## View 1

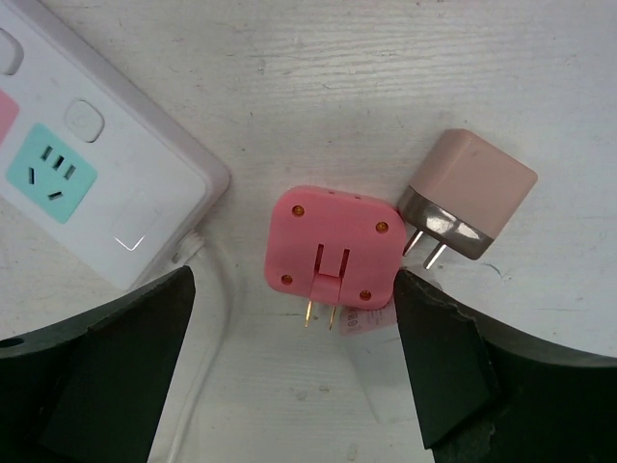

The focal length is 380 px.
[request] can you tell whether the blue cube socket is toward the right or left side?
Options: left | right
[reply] left
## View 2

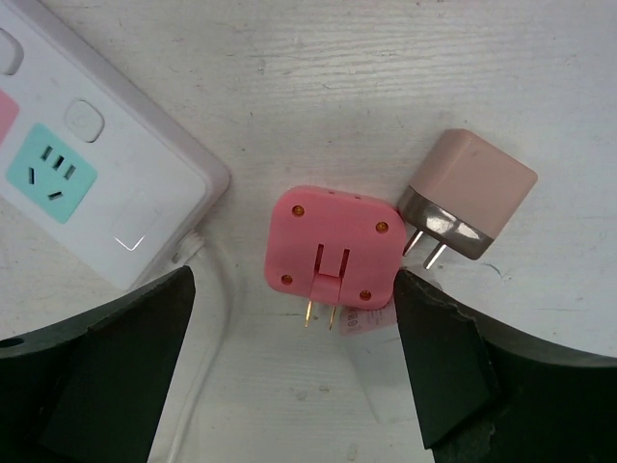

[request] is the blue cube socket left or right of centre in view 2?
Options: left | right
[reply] left
